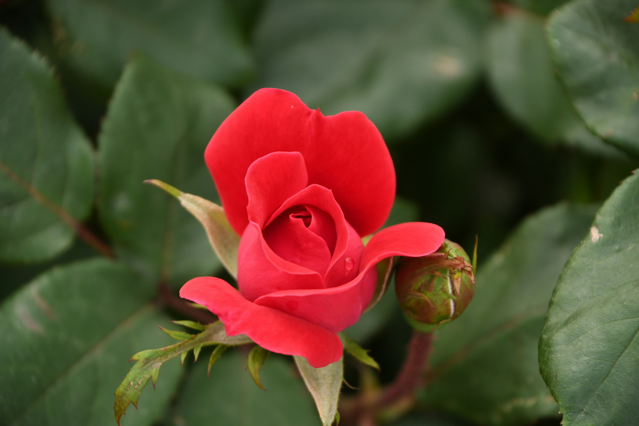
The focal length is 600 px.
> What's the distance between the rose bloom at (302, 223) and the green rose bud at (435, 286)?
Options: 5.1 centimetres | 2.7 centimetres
2.7 centimetres
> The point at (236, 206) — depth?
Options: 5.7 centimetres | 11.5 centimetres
11.5 centimetres
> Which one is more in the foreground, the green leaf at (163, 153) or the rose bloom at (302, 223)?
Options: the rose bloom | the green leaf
the rose bloom
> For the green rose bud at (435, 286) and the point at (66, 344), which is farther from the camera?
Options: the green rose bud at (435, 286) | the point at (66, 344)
the point at (66, 344)
